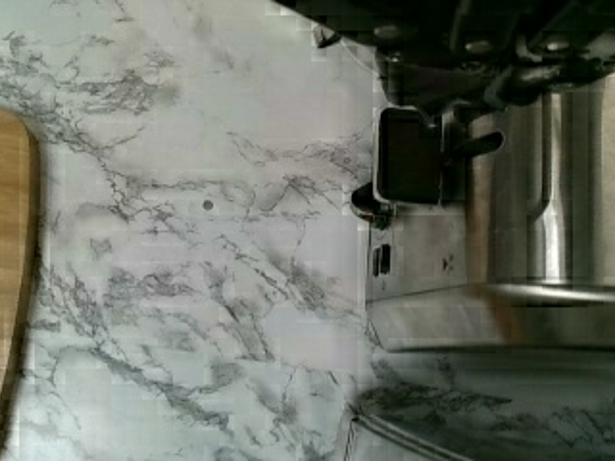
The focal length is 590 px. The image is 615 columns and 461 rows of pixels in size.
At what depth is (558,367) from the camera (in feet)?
1.249

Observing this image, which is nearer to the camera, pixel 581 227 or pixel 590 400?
pixel 581 227

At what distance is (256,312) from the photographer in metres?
0.358

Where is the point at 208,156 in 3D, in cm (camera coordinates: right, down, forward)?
(-6.1, -4.6, 36.9)

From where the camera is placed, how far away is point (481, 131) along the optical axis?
22.2 cm

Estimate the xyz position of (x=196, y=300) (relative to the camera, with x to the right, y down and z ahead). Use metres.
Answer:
(-0.065, 0.041, 0.354)

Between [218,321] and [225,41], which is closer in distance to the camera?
[218,321]

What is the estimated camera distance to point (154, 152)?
1.195 feet

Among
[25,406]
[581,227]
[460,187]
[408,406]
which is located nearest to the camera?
[581,227]

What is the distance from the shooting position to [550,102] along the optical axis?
0.206 metres

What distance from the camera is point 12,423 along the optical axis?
1.079 feet

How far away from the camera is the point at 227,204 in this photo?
36.6 cm

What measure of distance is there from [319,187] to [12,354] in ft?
0.636

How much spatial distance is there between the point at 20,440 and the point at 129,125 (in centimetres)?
18.5

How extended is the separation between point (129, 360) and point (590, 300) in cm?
24.9

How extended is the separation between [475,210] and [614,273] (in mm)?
52

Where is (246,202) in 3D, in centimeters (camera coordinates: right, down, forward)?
(-3.7, -1.7, 36.8)

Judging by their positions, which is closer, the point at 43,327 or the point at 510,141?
the point at 510,141

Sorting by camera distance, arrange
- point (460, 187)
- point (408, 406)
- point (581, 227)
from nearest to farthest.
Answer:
point (581, 227) → point (460, 187) → point (408, 406)

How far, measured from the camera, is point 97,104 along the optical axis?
1.194 feet

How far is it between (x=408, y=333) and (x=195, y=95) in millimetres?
199

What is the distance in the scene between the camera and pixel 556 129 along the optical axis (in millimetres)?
204

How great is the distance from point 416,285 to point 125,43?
23.9 centimetres
